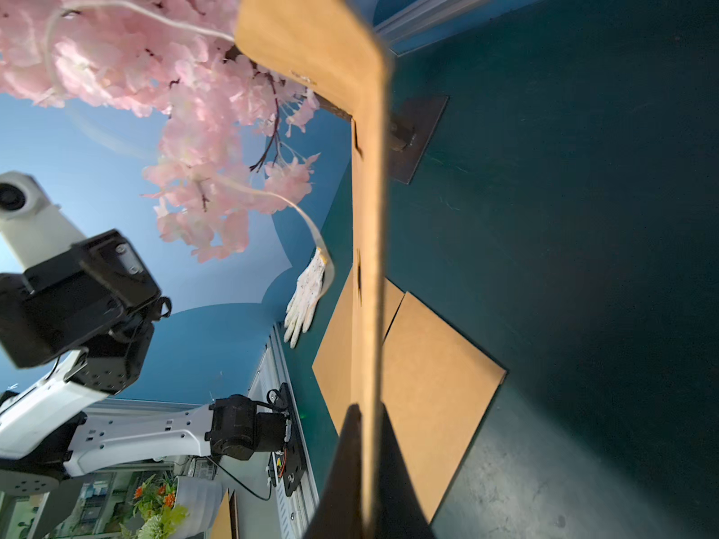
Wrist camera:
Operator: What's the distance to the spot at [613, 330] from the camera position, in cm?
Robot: 22.8 cm
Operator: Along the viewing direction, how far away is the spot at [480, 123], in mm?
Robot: 400 mm
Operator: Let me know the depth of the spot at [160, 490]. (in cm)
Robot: 83.0 cm
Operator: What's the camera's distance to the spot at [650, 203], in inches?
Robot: 8.9 in
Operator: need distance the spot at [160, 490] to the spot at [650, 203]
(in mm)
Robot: 1124 mm
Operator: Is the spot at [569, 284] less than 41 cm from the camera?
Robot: yes
